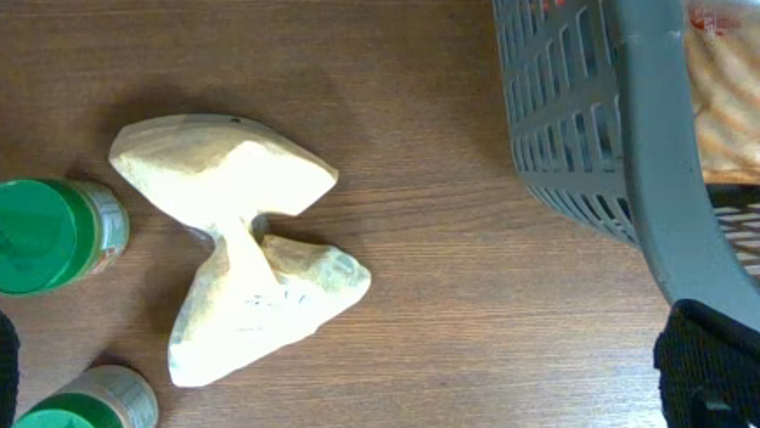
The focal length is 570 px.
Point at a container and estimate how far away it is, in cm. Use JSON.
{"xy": [44, 234], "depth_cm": 31.9}
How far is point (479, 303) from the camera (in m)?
0.404
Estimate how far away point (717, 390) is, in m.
0.080
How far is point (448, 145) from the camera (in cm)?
41.3
